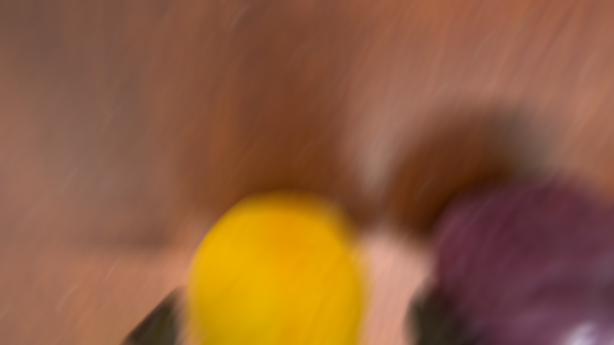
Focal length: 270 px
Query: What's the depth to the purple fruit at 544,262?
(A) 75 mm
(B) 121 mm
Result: A
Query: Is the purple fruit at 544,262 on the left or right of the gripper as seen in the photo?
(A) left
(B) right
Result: B
